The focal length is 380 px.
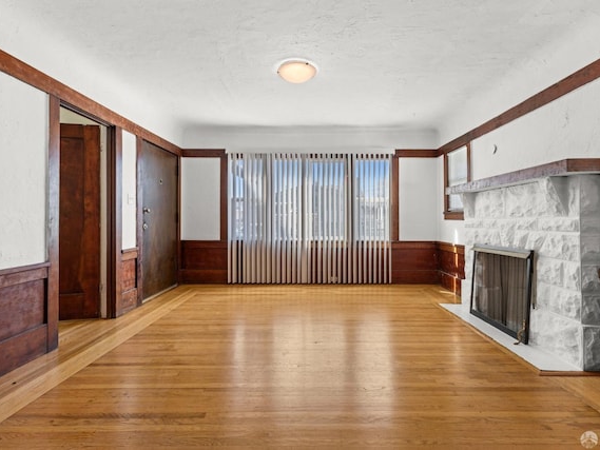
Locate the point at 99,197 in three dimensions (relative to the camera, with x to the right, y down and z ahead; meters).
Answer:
(-2.22, -0.30, 4.32)

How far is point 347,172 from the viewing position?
21.2 ft

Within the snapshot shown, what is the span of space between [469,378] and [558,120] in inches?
92.7

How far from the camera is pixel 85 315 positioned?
4333 millimetres

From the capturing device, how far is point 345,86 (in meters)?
4.40

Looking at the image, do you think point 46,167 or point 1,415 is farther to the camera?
point 46,167

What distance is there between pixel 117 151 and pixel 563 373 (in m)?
4.70

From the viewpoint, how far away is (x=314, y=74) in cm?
391

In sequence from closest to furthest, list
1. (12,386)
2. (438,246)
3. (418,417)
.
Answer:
(418,417) < (12,386) < (438,246)

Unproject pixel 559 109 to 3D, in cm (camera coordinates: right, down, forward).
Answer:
(227, -101, 323)

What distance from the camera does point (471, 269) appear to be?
441 centimetres

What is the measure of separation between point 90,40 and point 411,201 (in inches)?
199

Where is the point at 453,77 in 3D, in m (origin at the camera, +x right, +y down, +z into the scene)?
(1.69, -1.61, 4.09)

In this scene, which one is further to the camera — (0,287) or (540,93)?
(540,93)

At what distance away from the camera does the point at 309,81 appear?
4261mm

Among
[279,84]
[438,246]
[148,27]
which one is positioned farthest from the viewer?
[438,246]

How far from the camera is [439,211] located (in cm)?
635

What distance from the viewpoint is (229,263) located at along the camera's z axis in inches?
258

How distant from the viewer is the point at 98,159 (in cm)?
432

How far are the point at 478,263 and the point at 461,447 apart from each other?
282cm

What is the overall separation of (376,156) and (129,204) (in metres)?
3.92

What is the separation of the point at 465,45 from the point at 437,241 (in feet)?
12.2

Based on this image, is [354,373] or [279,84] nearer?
[354,373]
